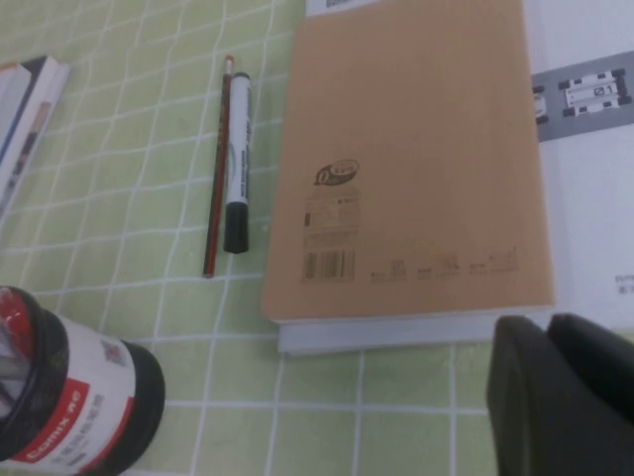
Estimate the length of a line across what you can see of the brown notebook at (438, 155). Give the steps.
Physical size ≈ 14.1 cm
Endpoints: (281, 164), (537, 150)
Size in pixels = √((537 − 281)² + (164 − 150)²) = 256 px
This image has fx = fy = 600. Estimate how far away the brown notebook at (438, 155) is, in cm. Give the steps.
Depth = focal length × physical size ÷ size in pixels = 600 × 14.1 ÷ 256 = 33.0 cm
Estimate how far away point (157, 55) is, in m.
0.524
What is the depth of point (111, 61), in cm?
55.2
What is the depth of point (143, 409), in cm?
34.1
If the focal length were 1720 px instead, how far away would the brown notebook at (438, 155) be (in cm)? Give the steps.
Depth = focal length × physical size ÷ size in pixels = 1720 × 14.1 ÷ 256 = 94.7 cm
